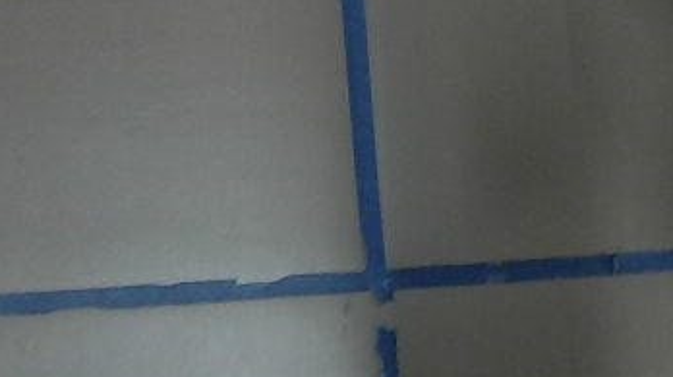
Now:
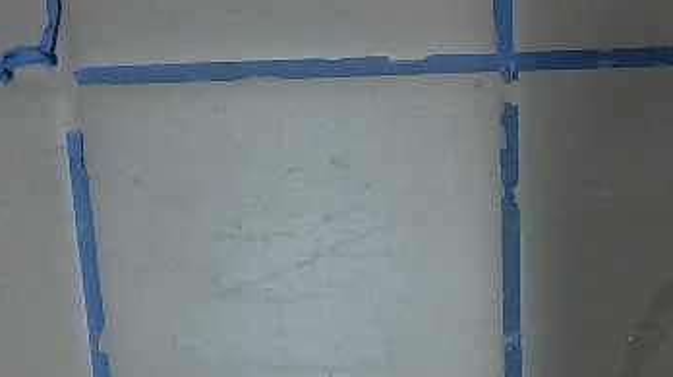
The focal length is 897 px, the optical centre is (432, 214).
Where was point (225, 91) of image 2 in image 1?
[36, 327]
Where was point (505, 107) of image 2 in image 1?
[380, 333]
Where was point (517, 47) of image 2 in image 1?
[390, 263]
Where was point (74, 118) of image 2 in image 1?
out of view
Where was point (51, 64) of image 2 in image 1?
out of view
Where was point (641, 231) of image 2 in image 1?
out of view
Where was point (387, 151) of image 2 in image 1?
out of view
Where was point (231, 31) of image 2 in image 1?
[41, 256]
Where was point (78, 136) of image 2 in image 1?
out of view
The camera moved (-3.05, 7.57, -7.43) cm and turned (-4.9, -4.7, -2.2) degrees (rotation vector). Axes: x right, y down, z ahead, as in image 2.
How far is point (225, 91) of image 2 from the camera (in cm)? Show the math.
Match in image 1: (36, 327)
Lens distortion: small
Without the rotation = (36, 327) rotated by (4.9, 4.7, 2.2) degrees = (121, 234)
Disparity in y = 234 − 91 = 143 px
Pixels from centre = 234 − 214 = 20 px
Depth = (focal length × move down − pixels from centre × move ahead) / disparity = (897 × 7.57 − 20 × (-7.43)) / 143 = (6790.29 − (-148.6)) / 143 = 6938.89 / 143 = 48.5 cm
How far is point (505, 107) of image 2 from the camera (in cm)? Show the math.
Match in image 1: (380, 333)
Lens distortion: small
Without the rotation = (380, 333) rotated by (4.9, 4.7, 2.2) degrees = (451, 255)
Disparity in y = 255 − 107 = 148 px
Pixels from centre = 255 − 214 = 41 px
Depth = (focal length × move down − pixels from centre × move ahead) / disparity = (897 × 7.57 − 41 × (-7.43)) / 148 = (6790.29 − (-304.63)) / 148 = 7094.92 / 148 = 47.9 cm
